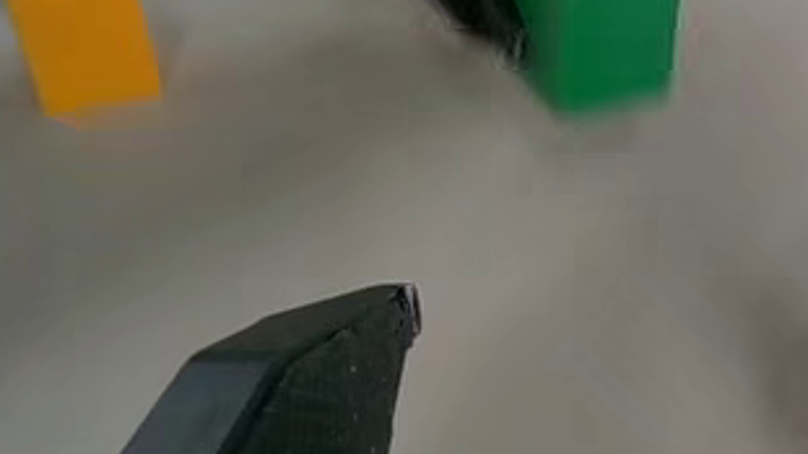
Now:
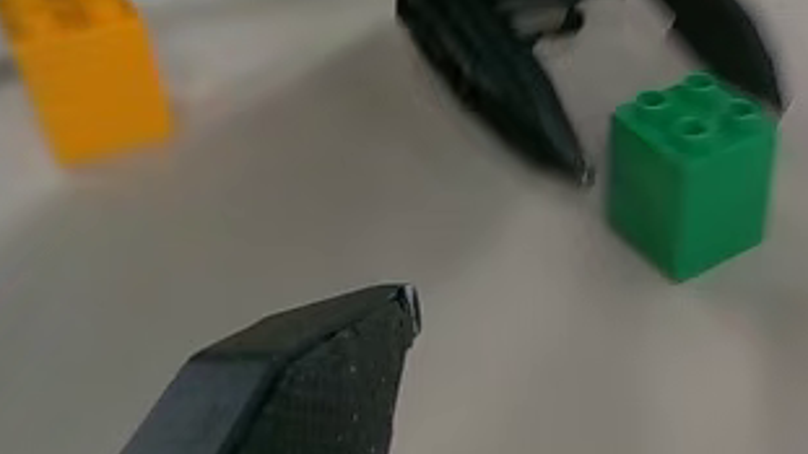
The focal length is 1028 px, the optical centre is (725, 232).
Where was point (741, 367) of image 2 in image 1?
[684, 359]
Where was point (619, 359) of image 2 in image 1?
[566, 343]
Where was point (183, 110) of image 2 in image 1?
[173, 72]
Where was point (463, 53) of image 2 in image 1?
moved
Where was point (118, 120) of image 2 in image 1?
[105, 78]
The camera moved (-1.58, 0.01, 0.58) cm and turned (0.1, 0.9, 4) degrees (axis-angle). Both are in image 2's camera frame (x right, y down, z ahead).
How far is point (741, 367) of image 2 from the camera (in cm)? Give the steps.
In image 1: (684, 359)
Lens distortion: small
Corrected for the turn = (684, 359) rotated by (-0.1, -0.9, -4) degrees = (677, 364)
Disparity in x = 677 - 741 = -64 px
Pixels from centre = 677 - 725 = -48 px
Depth = (focal length * move right - pixels from centre * move ahead) / disparity = (1028 * (-1.58) - (-48) * 0.58) / (-64) = (-1624.24 - (-27.84)) / (-64) = -1596.4 / (-64) = 24.9 cm
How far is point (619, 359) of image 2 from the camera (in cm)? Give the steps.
In image 1: (566, 343)
Lens distortion: small
Corrected for the turn = (566, 343) rotated by (-0.1, -0.9, -4) degrees = (558, 357)
Disparity in x = 558 - 619 = -61 px
Pixels from centre = 558 - 725 = -167 px
Depth = (focal length * move right - pixels from centre * move ahead) / disparity = (1028 * (-1.58) - (-167) * 0.58) / (-61) = (-1624.24 - (-96.86)) / (-61) = -1527.38 / (-61) = 25.0 cm
